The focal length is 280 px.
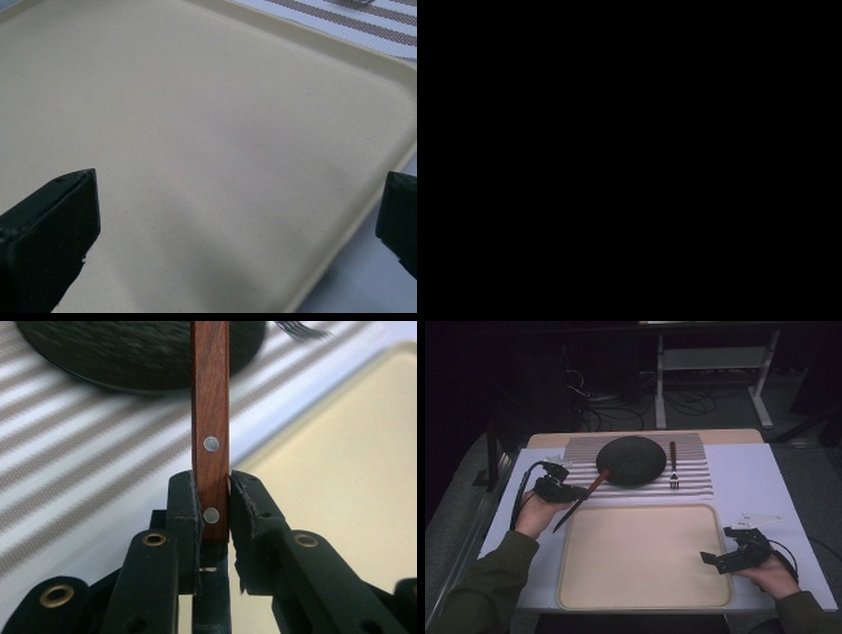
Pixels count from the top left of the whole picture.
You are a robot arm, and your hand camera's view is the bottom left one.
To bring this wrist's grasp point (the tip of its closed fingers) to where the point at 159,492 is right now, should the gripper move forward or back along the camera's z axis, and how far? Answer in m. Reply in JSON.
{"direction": "forward", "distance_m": 0.074}

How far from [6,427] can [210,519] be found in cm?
16.8

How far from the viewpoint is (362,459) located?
23.8cm

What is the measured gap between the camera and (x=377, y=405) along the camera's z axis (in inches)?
10.54

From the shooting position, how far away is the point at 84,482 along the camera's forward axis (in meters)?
0.178

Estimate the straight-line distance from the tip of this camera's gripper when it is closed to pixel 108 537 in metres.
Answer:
0.087

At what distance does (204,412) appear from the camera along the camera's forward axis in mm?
97

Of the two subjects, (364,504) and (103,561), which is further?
(364,504)

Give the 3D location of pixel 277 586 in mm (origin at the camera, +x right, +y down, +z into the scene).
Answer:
(17, 28, 74)

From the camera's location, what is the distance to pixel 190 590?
75 mm

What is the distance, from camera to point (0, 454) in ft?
0.565

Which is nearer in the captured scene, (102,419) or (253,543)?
(253,543)

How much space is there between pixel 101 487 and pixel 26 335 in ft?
0.388

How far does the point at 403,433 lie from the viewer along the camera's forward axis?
261mm

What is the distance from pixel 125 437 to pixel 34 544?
9.0cm

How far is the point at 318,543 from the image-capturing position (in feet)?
0.231

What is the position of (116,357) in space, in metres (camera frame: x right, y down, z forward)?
(-0.070, -0.092, 0.210)

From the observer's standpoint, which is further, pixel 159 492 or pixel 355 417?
pixel 355 417

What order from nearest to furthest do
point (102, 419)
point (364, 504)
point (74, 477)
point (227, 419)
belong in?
point (227, 419) → point (74, 477) → point (102, 419) → point (364, 504)

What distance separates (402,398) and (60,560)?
0.319 meters

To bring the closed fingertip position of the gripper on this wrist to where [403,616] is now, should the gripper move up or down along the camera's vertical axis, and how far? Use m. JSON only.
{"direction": "down", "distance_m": 0.020}

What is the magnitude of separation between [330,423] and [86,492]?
0.200m

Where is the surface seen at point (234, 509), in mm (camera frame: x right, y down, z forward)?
(8, 10, 92)

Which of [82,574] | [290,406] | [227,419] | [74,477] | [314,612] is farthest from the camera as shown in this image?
[290,406]

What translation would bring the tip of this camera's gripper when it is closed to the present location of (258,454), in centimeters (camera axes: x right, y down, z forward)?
(3.4, -2.4, 9.0)

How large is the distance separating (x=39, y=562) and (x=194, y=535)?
0.126 m

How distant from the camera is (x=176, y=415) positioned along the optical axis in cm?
21.5
